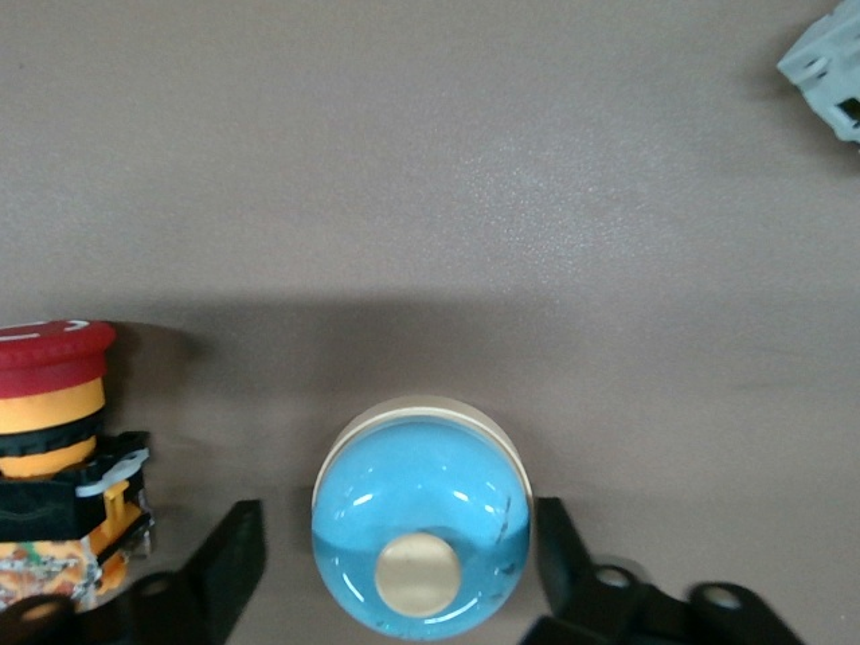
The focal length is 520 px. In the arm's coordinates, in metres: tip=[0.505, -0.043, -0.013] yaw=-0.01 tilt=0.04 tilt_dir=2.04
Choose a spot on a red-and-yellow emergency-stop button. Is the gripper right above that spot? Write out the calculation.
Red-and-yellow emergency-stop button: at (54, 444)
Going straight down, the gripper lands at: (398, 513)
Error right in the picture: about -0.084 m
Error up in the picture: about 0.034 m
Picture right, in the arm's axes = (cos(yaw), sin(yaw)) = (cos(-0.01), sin(-0.01)) = (1.000, -0.010)
Picture up, in the arm's axes = (-sin(yaw), cos(yaw)) = (0.010, 1.000)
Move = error right * picture right + error up * picture up = -0.084 * (1.000, -0.010) + 0.034 * (0.010, 1.000) = (-0.084, 0.035) m
Goal = tip + move = (0.505, -0.043) + (-0.084, 0.035) = (0.421, -0.008) m
Distance to move = sqrt((-0.084)^2 + 0.035^2) = 0.091 m
Lined up (within 0.02 m)? 0.091 >= 0.02, so no
